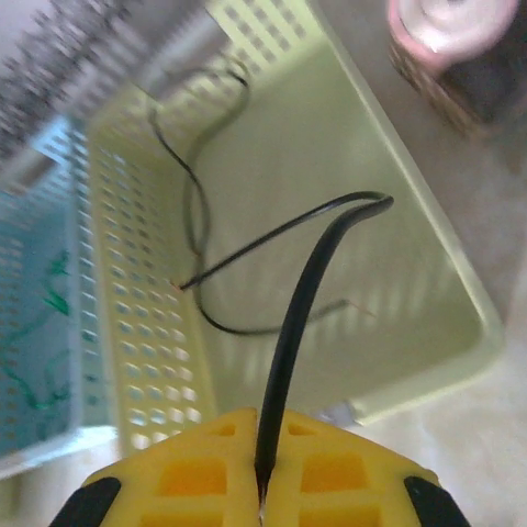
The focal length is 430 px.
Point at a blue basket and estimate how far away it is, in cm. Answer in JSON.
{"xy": [18, 238], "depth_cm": 51.5}
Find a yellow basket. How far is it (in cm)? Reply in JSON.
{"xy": [313, 139], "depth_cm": 32.2}
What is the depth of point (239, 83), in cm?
35.7
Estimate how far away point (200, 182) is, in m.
0.383
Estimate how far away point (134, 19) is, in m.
0.481
